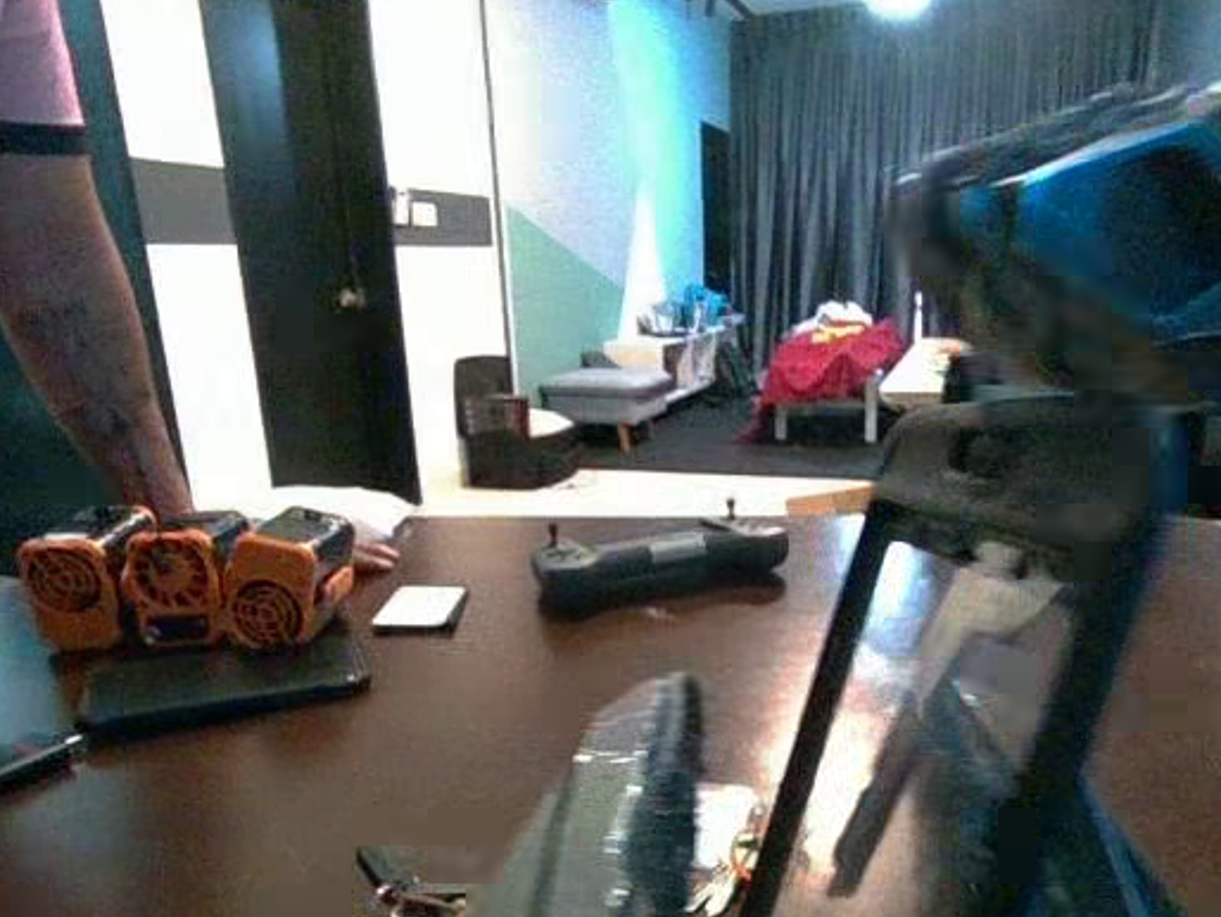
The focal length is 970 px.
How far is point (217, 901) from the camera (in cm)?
39.1
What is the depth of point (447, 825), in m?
0.441
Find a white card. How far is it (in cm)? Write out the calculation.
Pixel: (421, 606)
Opposite edges: (381, 609), (459, 609)
Size in pixels = 459 − 381 = 78 px
Physical size ≈ 5.7 cm
Distance from the camera = focal length × physical size ÷ size in pixels = 970 × 5.7 ÷ 78 = 70.9 cm
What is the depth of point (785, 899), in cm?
11.9
